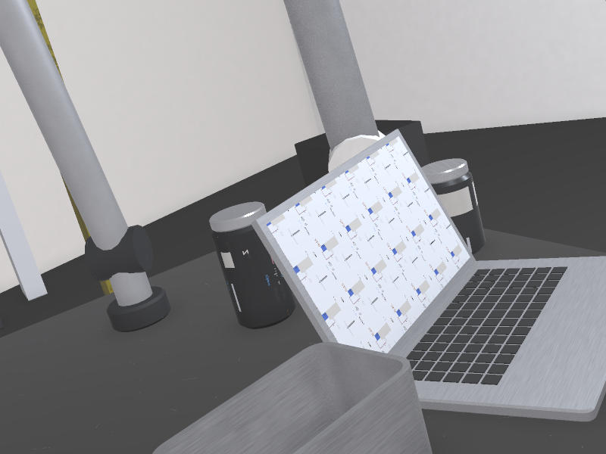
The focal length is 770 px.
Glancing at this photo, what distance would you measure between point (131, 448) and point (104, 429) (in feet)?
0.230

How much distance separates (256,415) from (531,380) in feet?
0.818

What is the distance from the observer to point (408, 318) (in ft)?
2.789

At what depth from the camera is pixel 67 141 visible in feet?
3.354

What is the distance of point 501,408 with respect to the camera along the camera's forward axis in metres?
0.671

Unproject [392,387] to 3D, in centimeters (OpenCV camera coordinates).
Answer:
(7.0, 12.5, 60.3)

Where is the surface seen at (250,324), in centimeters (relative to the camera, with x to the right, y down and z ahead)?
(-6.9, 12.8, 100.3)

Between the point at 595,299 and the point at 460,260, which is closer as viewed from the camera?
the point at 595,299

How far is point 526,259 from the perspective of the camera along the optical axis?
963 mm

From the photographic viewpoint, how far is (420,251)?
3.009ft

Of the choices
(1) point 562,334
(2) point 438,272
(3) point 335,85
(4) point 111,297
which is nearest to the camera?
(1) point 562,334

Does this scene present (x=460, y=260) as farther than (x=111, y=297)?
No

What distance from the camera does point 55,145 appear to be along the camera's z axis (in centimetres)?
102.4

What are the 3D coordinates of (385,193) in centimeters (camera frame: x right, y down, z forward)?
(9.8, -4.0, 91.3)

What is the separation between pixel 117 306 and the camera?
1.137m

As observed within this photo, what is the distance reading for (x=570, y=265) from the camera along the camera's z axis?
0.911 m

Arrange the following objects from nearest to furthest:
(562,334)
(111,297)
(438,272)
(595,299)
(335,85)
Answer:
(562,334), (595,299), (438,272), (335,85), (111,297)

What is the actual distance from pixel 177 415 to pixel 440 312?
1.038 ft

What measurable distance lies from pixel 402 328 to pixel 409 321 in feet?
0.057

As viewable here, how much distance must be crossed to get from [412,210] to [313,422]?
13.07 inches

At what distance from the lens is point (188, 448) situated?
2.020 ft

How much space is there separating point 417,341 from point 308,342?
15.4 cm
